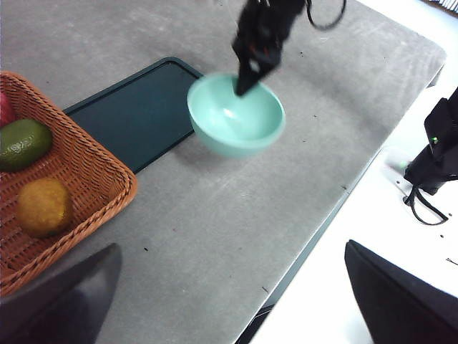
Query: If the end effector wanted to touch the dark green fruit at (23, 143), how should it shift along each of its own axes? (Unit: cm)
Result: left by 26.5; down by 3.8; forward by 29.0
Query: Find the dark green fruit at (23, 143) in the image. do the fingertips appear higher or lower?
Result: lower
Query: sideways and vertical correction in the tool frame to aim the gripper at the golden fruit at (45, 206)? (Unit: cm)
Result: left by 21.3; down by 9.3
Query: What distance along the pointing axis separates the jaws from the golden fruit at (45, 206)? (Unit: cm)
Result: 22.4
